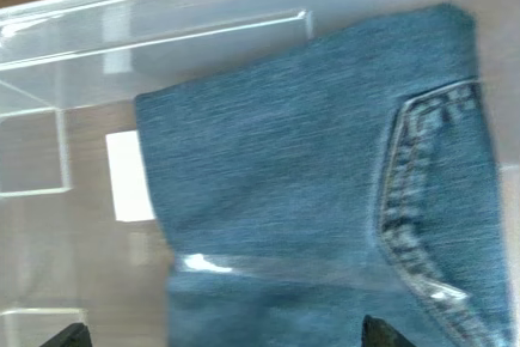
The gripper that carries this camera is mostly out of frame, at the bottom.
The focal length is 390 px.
Laterally, the container near (4,247) lies away from the gripper tips by 182 mm left.
The along-axis distance from the fingertips to the container near (4,247) works out to 219 mm.
